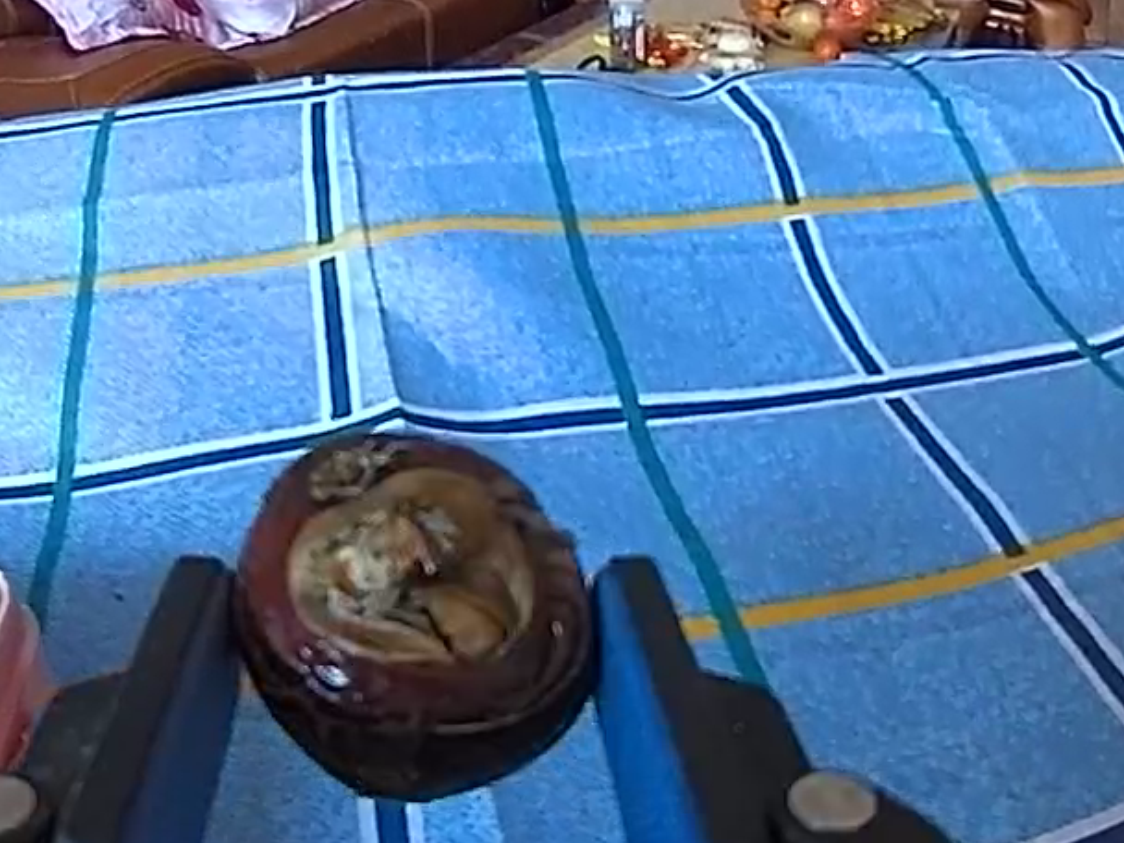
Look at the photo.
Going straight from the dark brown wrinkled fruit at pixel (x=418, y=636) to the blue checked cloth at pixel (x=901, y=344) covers 26.4 centimetres.
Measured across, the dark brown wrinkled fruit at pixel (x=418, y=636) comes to 3.5 centimetres.
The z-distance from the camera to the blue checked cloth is 32.3 centimetres.
